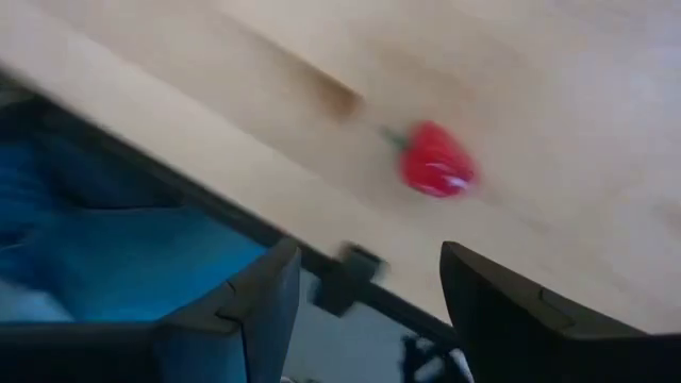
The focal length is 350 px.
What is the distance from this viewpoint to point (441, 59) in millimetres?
141

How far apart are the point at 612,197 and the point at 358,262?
0.414ft

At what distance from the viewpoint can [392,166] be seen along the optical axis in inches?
6.65

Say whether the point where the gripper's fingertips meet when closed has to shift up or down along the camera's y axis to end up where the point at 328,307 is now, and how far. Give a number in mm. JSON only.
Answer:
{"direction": "down", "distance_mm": 54}

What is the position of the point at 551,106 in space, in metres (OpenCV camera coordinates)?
(0.086, -0.036, 0.141)

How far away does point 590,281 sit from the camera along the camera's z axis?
0.580 ft

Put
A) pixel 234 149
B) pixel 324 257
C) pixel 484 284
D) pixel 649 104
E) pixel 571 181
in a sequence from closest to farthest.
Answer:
pixel 484 284 → pixel 649 104 → pixel 571 181 → pixel 234 149 → pixel 324 257

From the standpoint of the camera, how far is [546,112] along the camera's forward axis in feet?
0.467

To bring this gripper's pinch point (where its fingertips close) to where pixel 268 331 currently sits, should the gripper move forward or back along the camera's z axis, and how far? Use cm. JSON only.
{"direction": "back", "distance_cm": 3.9}

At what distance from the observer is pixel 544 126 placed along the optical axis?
14.5 centimetres

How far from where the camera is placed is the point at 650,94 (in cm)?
13.1

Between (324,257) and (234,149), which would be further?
(324,257)

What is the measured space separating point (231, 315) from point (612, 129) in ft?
0.524

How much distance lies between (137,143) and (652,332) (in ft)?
0.988

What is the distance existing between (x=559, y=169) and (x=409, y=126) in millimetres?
69

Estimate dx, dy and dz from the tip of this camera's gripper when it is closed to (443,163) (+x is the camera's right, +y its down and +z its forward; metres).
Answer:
(0.031, -0.031, 0.033)

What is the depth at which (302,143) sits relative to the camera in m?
0.173

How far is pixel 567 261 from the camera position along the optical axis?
17.4 cm

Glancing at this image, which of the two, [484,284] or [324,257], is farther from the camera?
[324,257]

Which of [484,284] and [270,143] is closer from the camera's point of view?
[484,284]

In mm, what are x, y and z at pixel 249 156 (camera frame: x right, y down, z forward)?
(-49, -20, 184)

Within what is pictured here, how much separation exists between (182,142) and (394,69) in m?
0.120

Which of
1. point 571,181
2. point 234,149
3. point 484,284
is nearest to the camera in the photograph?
point 484,284

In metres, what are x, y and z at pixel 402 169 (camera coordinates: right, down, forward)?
(0.029, -0.011, 0.162)

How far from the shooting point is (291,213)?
196 millimetres

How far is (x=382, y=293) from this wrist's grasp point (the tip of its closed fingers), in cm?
10.6

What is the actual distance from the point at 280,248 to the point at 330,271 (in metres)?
0.119
